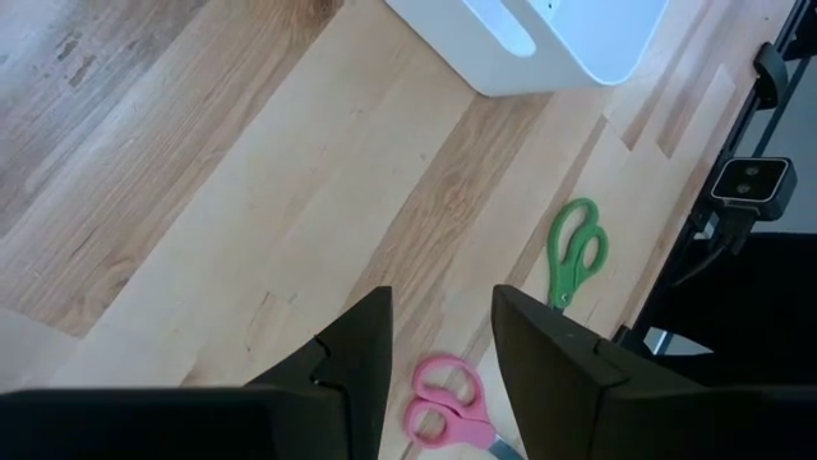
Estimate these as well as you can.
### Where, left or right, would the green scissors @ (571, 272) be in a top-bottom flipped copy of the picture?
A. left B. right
B

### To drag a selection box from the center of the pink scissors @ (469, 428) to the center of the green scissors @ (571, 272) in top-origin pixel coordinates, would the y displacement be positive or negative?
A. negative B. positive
A

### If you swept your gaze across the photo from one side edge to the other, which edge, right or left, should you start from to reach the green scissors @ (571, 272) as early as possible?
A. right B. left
A

